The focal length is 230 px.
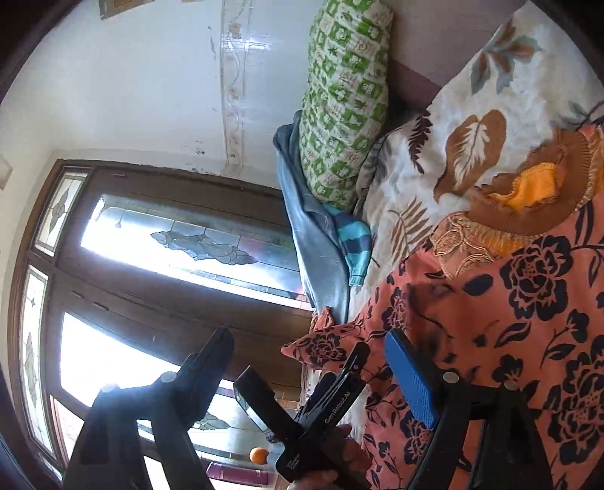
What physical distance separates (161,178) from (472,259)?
1.45 m

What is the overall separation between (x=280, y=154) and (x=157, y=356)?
3.436 ft

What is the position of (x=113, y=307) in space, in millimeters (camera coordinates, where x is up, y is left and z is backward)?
(-215, 1005, -887)

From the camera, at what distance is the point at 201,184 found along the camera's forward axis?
3.789 ft

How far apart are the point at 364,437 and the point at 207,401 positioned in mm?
288

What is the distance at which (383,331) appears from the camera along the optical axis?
0.32 meters

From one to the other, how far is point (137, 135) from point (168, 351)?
48.87 inches

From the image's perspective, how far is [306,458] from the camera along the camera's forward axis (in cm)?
15.3

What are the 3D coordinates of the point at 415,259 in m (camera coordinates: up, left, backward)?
(0.009, -0.145, -0.285)

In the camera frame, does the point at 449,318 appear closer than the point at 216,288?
Yes

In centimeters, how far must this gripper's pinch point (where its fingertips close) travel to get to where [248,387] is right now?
11.9

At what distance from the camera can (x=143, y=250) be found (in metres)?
1.00

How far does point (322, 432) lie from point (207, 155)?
1383 millimetres

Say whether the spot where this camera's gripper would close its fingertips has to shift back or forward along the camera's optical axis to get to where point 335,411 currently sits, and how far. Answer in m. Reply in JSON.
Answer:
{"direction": "forward", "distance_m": 0.055}

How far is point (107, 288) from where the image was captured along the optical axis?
2.930 feet

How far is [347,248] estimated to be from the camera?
53.7 cm

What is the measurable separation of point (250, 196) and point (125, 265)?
2.572 feet

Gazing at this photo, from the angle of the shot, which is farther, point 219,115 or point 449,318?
point 219,115

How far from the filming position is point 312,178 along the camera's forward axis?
0.53 metres

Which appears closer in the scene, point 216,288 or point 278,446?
point 278,446

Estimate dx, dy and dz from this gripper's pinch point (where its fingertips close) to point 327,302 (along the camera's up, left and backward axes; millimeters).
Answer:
(-58, -55, -466)

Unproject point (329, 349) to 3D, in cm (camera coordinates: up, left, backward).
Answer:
(-13.8, -3.9, -36.2)

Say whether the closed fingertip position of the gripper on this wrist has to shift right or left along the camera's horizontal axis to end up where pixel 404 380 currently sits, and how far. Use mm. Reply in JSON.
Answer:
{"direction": "right", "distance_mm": 41}

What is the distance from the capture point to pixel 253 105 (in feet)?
2.55

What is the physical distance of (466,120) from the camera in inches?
8.86

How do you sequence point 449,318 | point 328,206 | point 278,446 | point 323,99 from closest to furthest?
point 278,446 < point 449,318 < point 323,99 < point 328,206

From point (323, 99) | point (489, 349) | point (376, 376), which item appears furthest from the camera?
point (323, 99)
